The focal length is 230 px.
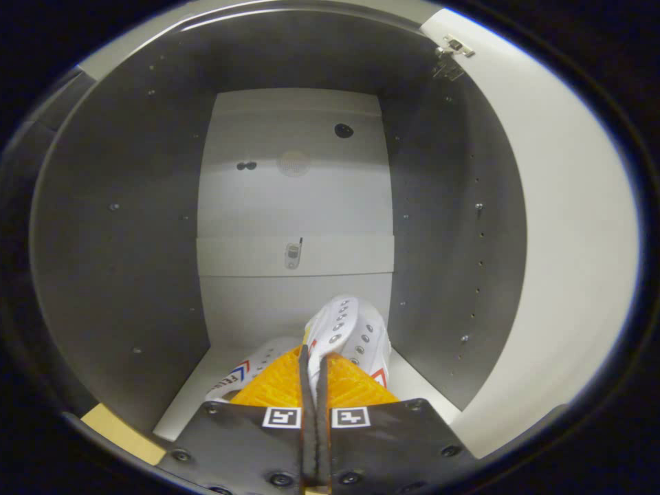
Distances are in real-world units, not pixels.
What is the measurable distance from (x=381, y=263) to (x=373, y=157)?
8.69 inches

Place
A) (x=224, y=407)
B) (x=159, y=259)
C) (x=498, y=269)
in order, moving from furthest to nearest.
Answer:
(x=159, y=259) → (x=498, y=269) → (x=224, y=407)

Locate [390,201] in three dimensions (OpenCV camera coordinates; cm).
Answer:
(10.6, -9.3, 38.1)

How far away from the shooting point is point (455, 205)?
0.757ft

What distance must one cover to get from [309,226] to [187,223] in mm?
199

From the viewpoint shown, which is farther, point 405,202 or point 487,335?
point 405,202

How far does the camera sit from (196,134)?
294 mm

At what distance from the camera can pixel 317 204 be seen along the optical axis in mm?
359

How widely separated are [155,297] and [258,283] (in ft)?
0.543

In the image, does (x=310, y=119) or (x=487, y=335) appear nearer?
(x=487, y=335)

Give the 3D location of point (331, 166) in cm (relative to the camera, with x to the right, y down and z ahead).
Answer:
(0.4, -15.9, 36.5)

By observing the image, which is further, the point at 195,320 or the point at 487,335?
the point at 195,320

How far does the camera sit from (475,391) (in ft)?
0.500

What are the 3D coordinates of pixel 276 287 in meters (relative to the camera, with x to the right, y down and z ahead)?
(-0.084, 0.073, 0.344)

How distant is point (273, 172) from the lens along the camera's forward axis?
34.9 centimetres

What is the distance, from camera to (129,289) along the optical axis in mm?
161

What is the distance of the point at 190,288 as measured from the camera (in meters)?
0.302

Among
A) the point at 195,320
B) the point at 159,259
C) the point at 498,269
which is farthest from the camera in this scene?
the point at 195,320

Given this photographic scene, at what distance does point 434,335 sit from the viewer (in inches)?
10.12

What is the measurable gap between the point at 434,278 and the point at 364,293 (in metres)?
0.133

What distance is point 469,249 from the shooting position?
0.209m

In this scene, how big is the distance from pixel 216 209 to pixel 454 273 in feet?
1.190
